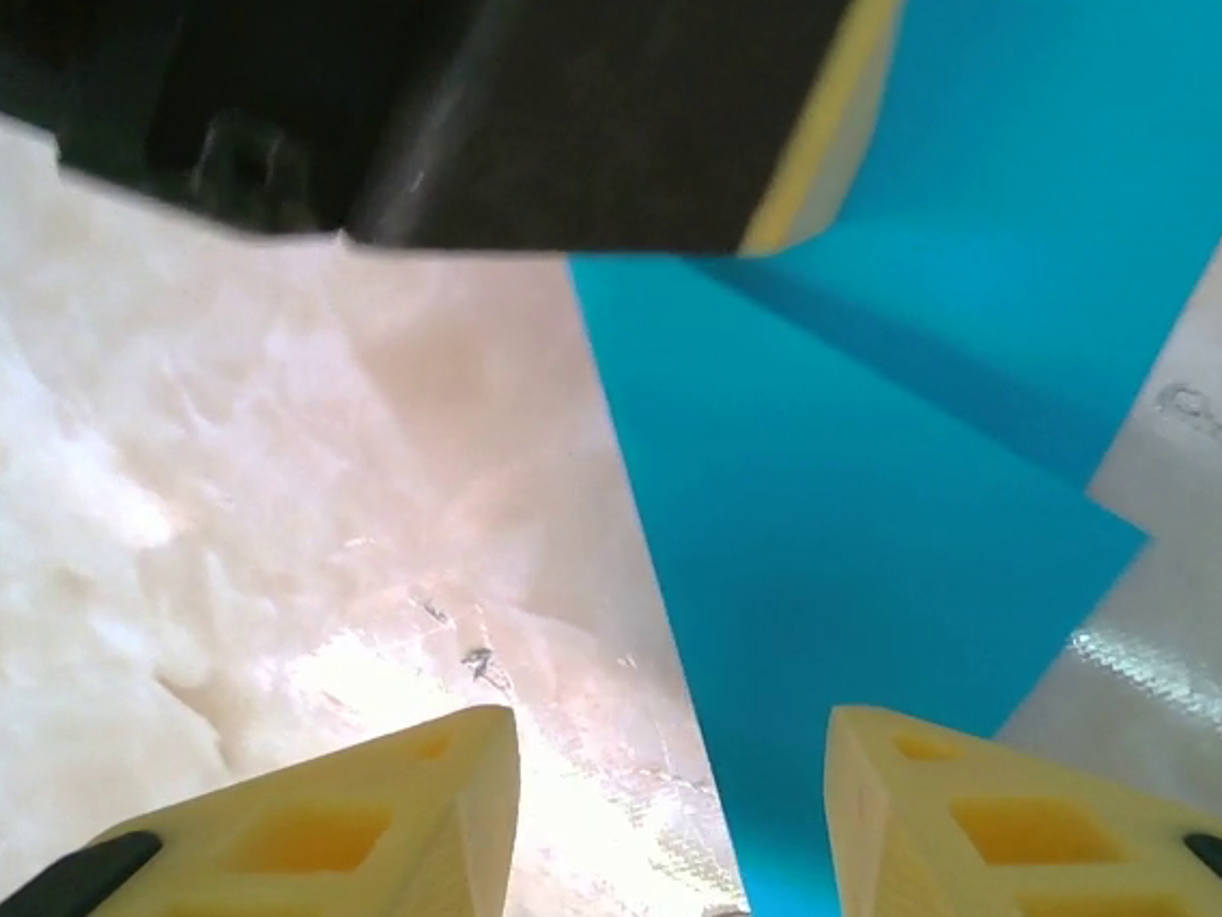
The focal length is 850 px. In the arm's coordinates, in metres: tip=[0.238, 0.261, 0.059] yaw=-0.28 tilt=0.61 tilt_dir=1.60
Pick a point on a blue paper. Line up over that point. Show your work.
Blue paper: at (853, 547)
Going straight down, the gripper lands at: (735, 675)
Error right in the picture: about 0.020 m
Error up in the picture: about 0.021 m
Picture right, in the arm's axes = (cos(yaw), sin(yaw)) = (cos(-0.28), sin(-0.28)) = (0.961, -0.276)
Picture up, in the arm's axes = (-sin(yaw), cos(yaw)) = (0.276, 0.961)
Move = error right * picture right + error up * picture up = 0.020 * (0.961, -0.276) + 0.021 * (0.276, 0.961) = (0.025, 0.015) m
Target = tip + move = (0.238, 0.261) + (0.025, 0.015) = (0.263, 0.276) m
Distance to move = sqrt(0.025^2 + 0.015^2) = 0.029 m
Lined up before the move (within 0.02 m)? 0.029 >= 0.02, so no
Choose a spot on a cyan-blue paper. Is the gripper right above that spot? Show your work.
Cyan-blue paper: at (868, 418)
Going straight down, the gripper lands at: (735, 675)
Error right in the picture: about 0.023 m
Error up in the picture: about 0.042 m
Picture right, in the arm's axes = (cos(yaw), sin(yaw)) = (cos(-0.28), sin(-0.28)) = (0.961, -0.276)
Picture up, in the arm's axes = (-sin(yaw), cos(yaw)) = (0.276, 0.961)
Move = error right * picture right + error up * picture up = 0.023 * (0.961, -0.276) + 0.042 * (0.276, 0.961) = (0.034, 0.034) m
Target = tip + move = (0.238, 0.261) + (0.034, 0.034) = (0.272, 0.295) m
Distance to move = sqrt(0.034^2 + 0.034^2) = 0.048 m
Lined up (within 0.02 m)? 0.048 >= 0.02, so no
